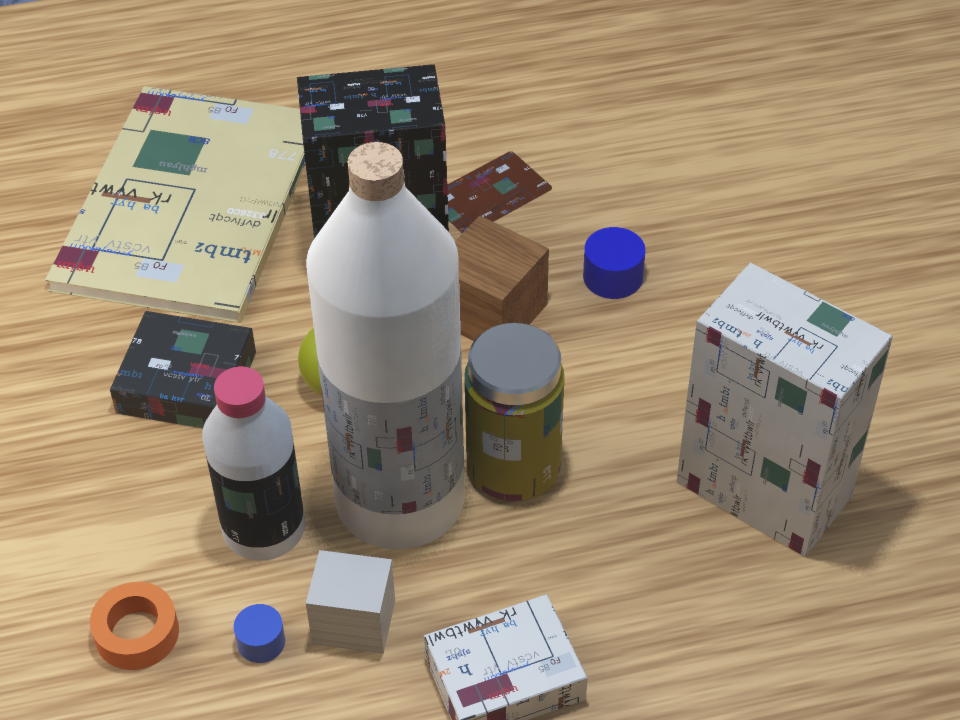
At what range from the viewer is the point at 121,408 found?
1.26 m

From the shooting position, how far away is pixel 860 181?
1.41 metres

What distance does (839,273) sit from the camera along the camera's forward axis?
1.34 meters

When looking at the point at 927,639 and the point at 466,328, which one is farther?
the point at 466,328

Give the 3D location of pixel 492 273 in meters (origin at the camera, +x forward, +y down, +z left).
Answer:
(1.265, -0.061, -0.009)

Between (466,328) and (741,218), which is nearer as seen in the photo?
(466,328)

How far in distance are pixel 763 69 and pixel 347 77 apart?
40.8 centimetres

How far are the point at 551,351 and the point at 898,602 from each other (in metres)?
0.28

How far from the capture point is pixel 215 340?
1.27 metres

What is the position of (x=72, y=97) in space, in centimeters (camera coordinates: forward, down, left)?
(147.7, -21.6, 33.5)

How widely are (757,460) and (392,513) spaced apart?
236 mm

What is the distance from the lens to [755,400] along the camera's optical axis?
1.11 meters

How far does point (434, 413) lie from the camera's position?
109.2cm

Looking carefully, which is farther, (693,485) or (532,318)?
(532,318)

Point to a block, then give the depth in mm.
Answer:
(499,277), 1262 mm

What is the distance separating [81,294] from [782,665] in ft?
1.91

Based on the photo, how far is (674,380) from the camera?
127.8 centimetres

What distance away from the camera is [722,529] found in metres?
1.20

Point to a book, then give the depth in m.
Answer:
(185, 206), 1.376 m
